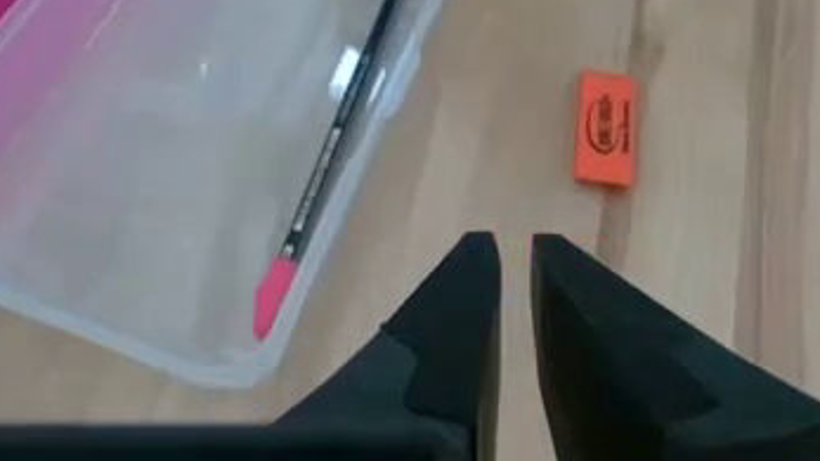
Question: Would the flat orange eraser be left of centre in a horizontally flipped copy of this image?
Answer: yes

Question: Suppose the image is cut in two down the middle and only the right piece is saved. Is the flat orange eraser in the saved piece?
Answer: yes

